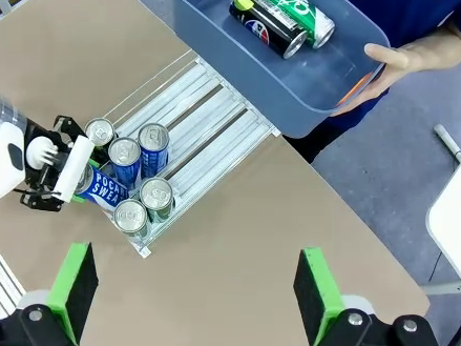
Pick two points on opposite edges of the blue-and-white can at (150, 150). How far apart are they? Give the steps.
Physical span: about 4.3 cm
Opposite edges: (141, 150), (167, 150)
Span in the image = 167 - 141 = 26 px
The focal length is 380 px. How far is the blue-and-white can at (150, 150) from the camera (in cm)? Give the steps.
Depth = focal length * physical span / span in the image = 380 * 4.3 / 26 = 62.8 cm
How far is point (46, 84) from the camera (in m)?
0.80
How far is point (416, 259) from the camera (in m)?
1.59
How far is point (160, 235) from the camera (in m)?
0.70
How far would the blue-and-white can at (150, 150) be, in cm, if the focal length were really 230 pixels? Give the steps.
Depth = focal length * physical span / span in the image = 230 * 4.3 / 26 = 38.0 cm
